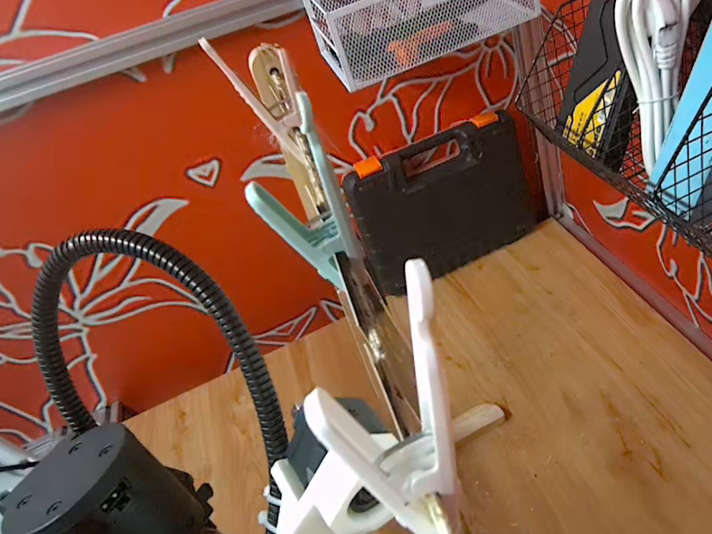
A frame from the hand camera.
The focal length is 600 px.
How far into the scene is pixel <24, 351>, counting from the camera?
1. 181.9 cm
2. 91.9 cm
2.

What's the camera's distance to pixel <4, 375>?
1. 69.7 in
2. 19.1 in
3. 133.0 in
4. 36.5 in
4.

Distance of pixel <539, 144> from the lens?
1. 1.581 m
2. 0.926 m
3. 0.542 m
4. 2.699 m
2.

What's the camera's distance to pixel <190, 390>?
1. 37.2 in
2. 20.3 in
1.

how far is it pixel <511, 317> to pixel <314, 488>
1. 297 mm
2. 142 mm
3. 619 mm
3.

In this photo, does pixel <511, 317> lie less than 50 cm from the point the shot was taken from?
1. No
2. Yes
1.

